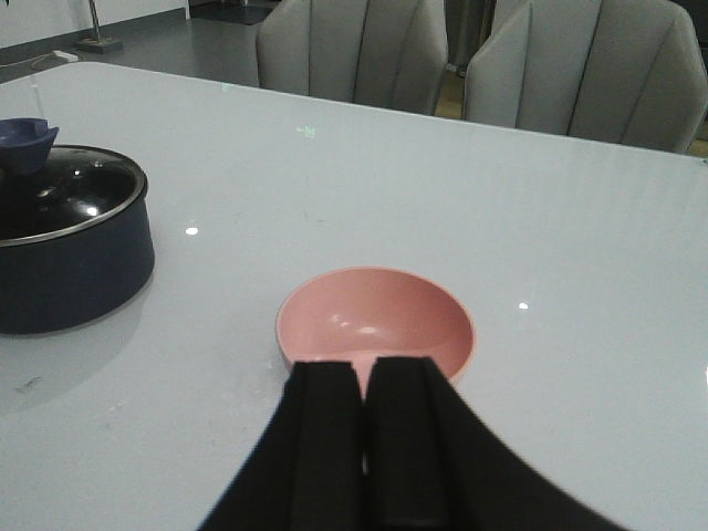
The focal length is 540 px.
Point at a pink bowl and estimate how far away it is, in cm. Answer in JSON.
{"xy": [357, 315], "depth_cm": 41.4}
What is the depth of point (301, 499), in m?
0.076
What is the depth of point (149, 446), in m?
0.350
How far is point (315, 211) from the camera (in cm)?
61.6
